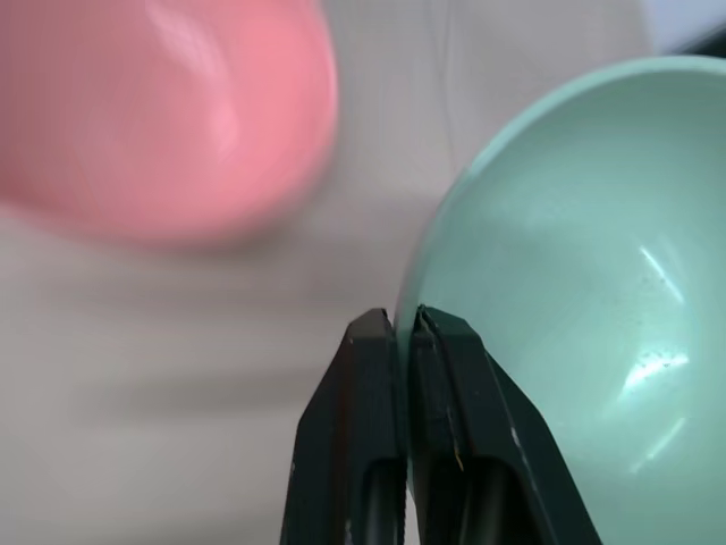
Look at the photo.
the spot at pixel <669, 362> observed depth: 0.134 m
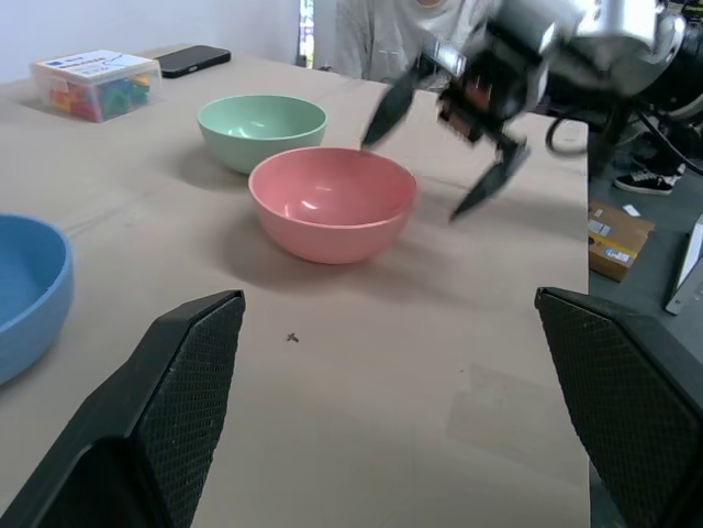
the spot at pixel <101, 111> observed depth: 0.557 m
